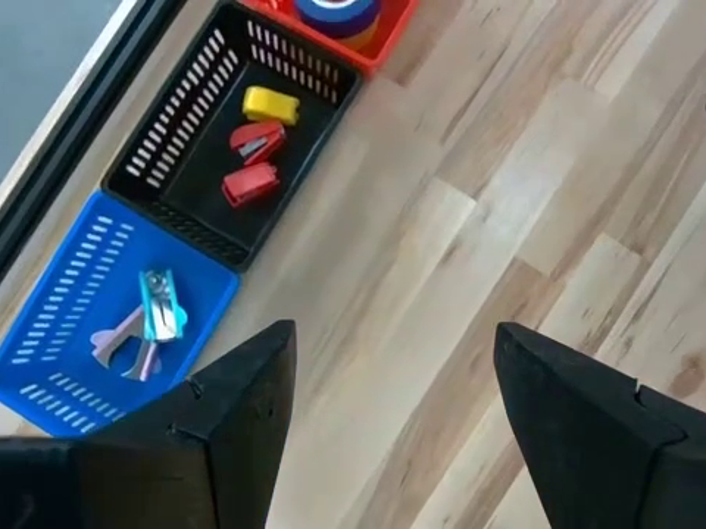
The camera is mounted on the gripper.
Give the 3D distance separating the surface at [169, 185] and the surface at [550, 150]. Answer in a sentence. The 3D distance between the surface at [169, 185] and the surface at [550, 150] comes to 28.9cm.
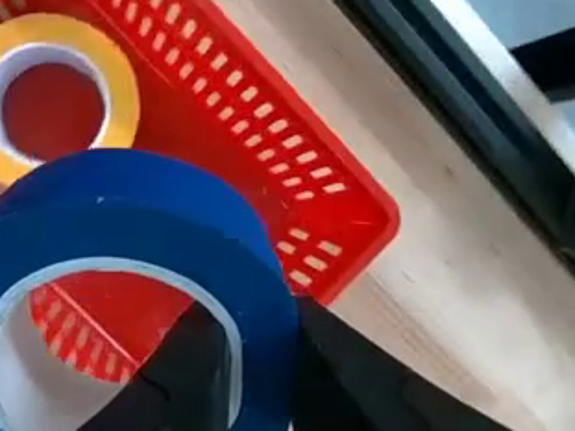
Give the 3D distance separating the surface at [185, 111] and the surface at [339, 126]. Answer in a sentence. The 3D distance between the surface at [185, 111] and the surface at [339, 126] comes to 6.3cm.
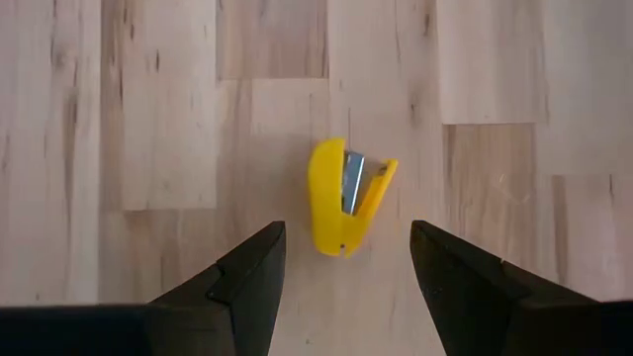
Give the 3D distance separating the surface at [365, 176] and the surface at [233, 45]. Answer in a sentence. The 3D distance between the surface at [365, 176] and the surface at [233, 45] comes to 7.3cm.
